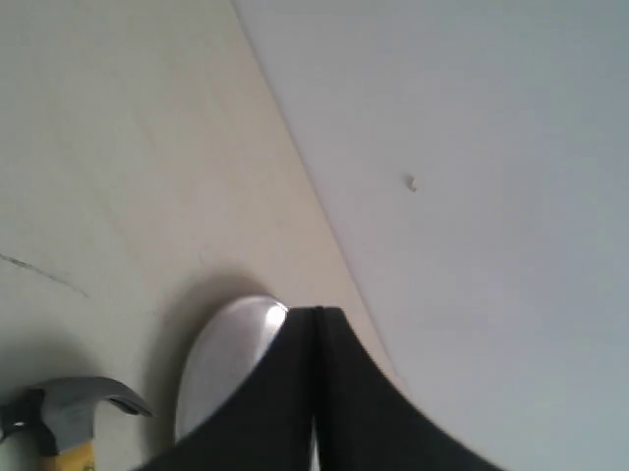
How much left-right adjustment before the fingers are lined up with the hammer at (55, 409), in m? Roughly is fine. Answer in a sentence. With respect to the gripper tips, the lateral displacement of the hammer at (55, 409) is 0.15 m left.
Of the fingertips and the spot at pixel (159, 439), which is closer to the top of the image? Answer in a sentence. The fingertips are closer to the top edge than the spot at pixel (159, 439).
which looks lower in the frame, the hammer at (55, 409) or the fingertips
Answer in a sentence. In the frame, the hammer at (55, 409) appears lower than the fingertips.
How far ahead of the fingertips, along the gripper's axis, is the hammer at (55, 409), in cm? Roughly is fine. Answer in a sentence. Only counting the approach direction, the hammer at (55, 409) is forward of the fingertip plane by 12 cm.
